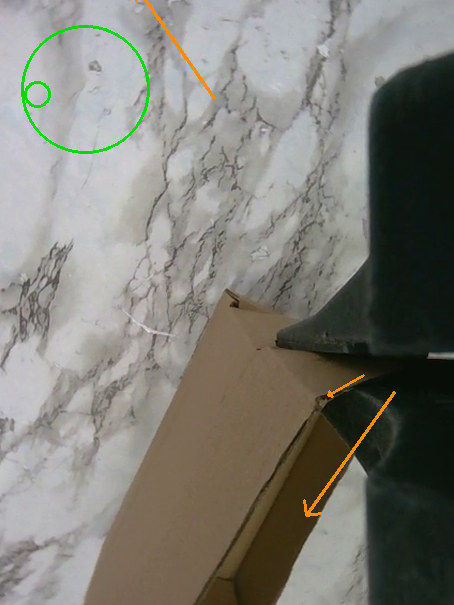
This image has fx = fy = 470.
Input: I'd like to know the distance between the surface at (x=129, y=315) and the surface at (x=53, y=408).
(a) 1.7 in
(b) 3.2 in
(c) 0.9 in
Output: b
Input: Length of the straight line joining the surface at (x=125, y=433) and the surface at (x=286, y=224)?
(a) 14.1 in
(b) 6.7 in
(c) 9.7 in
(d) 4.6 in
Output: b
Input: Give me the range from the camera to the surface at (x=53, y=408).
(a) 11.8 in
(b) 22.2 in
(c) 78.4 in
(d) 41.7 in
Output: a
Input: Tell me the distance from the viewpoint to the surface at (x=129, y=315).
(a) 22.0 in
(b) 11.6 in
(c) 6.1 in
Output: b
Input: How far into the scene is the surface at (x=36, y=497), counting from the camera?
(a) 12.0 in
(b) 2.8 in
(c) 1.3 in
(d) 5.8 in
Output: a
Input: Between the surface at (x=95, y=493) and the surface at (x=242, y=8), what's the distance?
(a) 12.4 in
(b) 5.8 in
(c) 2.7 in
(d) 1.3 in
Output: a
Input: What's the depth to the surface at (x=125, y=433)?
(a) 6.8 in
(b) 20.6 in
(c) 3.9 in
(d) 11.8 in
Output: d
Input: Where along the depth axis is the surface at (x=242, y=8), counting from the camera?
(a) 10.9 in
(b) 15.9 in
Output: a
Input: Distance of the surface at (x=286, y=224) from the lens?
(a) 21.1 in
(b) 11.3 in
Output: b
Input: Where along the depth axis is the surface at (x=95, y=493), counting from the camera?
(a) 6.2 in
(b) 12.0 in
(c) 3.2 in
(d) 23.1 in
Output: b
